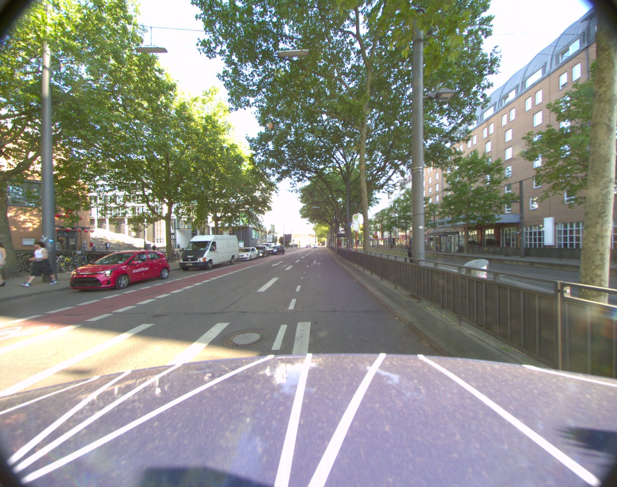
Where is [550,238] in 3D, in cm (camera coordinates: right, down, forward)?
(3015, -98, 2715)

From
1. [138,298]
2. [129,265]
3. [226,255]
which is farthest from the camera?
[226,255]

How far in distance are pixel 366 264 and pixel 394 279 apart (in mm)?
3467

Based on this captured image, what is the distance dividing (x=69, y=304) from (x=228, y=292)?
4732mm

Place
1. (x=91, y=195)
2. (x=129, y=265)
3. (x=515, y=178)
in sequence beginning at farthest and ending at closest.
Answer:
1. (x=515, y=178)
2. (x=91, y=195)
3. (x=129, y=265)

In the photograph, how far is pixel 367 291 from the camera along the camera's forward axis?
6838 millimetres

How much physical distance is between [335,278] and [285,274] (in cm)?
314

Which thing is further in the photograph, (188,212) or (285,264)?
(188,212)

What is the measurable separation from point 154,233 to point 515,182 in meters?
80.4

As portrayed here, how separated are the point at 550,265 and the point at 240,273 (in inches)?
721

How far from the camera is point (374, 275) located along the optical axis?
8531 millimetres

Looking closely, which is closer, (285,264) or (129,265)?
(129,265)

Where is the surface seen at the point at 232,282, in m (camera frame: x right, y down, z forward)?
(-3.60, 1.69, 10.10)

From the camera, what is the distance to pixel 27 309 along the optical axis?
20.8 ft

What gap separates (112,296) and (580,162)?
24.3 m

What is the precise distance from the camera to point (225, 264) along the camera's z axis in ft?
65.5

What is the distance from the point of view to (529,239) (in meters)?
30.2

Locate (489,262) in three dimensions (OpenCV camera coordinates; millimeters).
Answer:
(14224, 1325, 17114)

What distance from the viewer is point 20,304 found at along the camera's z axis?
272 inches

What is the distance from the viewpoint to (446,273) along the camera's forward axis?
149 inches

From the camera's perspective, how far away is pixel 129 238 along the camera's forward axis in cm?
5698

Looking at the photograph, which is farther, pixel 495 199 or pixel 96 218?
pixel 96 218

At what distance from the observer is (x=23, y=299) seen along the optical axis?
23.9 feet
